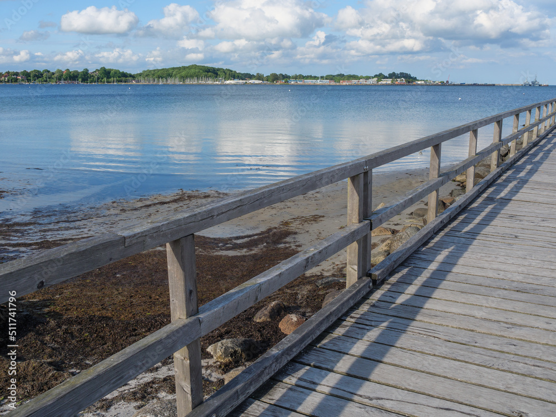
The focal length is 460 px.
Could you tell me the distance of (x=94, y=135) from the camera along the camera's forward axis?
99.0ft

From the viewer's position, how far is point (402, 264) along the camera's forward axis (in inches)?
180

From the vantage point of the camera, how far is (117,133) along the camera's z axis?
102ft

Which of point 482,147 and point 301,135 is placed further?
point 301,135

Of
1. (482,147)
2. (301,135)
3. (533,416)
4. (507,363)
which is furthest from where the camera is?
(301,135)

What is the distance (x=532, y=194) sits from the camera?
24.6 feet

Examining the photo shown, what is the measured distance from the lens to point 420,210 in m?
10.3

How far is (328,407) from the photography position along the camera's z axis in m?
2.44

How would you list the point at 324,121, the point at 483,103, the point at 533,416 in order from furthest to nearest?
the point at 483,103 → the point at 324,121 → the point at 533,416

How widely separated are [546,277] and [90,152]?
23050 millimetres

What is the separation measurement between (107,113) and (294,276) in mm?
50547

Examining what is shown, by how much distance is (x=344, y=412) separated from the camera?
240cm

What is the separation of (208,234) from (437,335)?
713 centimetres

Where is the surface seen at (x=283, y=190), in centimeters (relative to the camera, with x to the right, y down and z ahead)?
(3, -11, 271)

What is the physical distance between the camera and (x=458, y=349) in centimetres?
301

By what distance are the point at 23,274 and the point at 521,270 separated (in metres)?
4.33

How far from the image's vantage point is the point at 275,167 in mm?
18484

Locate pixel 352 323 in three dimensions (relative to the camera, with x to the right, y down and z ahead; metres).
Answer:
(0.55, 0.85, 3.39)

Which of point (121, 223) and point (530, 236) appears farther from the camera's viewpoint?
point (121, 223)

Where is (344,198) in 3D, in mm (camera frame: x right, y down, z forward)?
(1915, -280, 13234)

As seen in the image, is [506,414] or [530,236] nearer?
[506,414]

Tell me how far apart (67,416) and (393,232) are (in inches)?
327

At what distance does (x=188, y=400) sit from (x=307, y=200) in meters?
11.0
